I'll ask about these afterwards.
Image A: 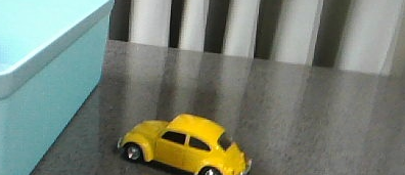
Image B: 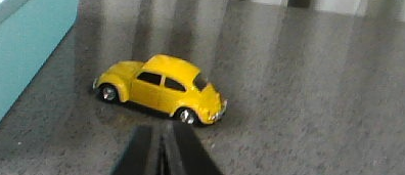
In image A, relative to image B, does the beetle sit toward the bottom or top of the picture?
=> bottom
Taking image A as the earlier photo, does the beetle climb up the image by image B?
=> yes
